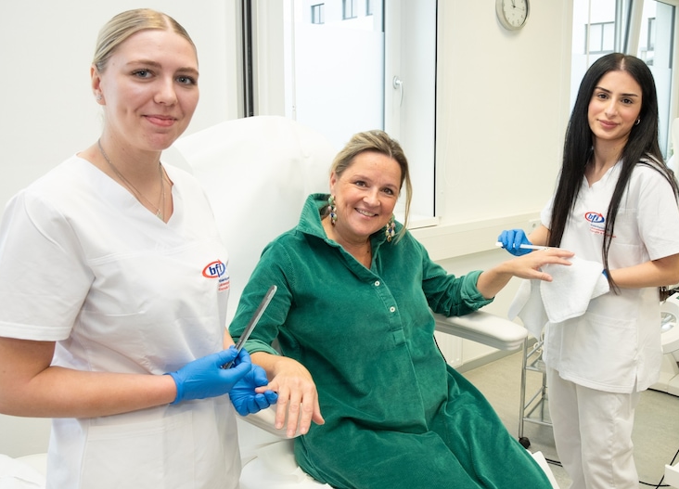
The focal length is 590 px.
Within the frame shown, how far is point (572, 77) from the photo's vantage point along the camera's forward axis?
3735 mm

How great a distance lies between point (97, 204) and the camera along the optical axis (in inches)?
33.5

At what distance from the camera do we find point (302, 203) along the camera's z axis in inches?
63.4

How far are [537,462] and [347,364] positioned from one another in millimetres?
515

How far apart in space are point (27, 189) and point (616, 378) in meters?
1.49

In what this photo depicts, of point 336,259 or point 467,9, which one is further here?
point 467,9

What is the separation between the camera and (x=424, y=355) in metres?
1.45

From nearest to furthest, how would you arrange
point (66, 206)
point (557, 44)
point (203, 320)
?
point (66, 206)
point (203, 320)
point (557, 44)

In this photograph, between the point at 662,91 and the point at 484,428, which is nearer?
the point at 484,428

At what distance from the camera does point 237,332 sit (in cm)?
127

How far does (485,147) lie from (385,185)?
6.18 ft

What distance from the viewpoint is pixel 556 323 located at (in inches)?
67.6

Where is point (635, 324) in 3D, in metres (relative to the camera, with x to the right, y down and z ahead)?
(0.81, 0.22, 1.61)

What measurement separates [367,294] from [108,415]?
0.67m

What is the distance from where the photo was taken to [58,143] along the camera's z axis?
168cm

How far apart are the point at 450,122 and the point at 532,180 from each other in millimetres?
855

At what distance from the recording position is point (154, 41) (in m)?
0.85

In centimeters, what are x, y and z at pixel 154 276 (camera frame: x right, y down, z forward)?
(-27, 5, 87)

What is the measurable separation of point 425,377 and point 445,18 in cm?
198

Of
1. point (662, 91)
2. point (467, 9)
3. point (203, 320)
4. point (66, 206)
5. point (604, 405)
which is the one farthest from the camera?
point (662, 91)

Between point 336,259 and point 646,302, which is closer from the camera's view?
point 336,259

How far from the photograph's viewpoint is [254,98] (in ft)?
6.96

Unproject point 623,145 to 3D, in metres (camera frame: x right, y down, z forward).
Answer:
(0.80, -0.28, 1.66)
